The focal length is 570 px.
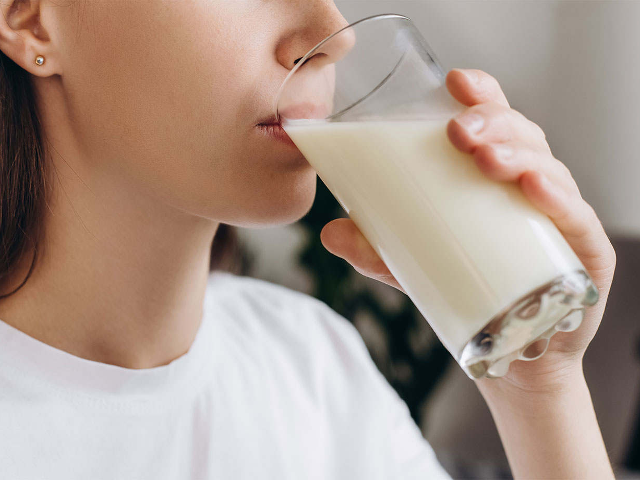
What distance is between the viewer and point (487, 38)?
2.55 metres

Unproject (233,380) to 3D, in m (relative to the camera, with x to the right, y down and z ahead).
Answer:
(-0.16, 0.25, 1.04)

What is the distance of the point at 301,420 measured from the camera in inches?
41.9

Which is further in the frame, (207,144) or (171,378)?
(171,378)

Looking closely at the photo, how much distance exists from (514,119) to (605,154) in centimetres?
224

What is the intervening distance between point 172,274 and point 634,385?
211 centimetres

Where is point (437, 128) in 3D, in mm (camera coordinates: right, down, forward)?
(118, -112, 574)

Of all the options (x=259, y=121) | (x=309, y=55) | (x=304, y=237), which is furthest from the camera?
(x=304, y=237)

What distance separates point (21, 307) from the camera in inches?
33.0

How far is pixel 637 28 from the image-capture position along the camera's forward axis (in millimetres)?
2431

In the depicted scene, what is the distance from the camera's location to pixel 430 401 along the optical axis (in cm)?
247

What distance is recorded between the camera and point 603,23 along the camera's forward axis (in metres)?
2.48

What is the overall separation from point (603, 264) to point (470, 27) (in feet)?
6.81

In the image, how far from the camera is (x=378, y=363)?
2258 mm

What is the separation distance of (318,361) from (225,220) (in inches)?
19.5

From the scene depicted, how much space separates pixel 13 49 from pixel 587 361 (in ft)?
7.53

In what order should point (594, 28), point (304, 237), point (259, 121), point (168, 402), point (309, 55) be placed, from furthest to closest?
point (594, 28), point (304, 237), point (168, 402), point (259, 121), point (309, 55)

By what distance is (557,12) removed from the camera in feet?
8.29

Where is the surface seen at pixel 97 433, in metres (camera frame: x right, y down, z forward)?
(-0.32, 0.28, 0.83)

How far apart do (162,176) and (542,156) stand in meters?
0.47

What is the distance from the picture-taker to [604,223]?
8.34ft

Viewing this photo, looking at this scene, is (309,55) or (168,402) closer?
(309,55)

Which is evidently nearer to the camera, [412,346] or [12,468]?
[12,468]
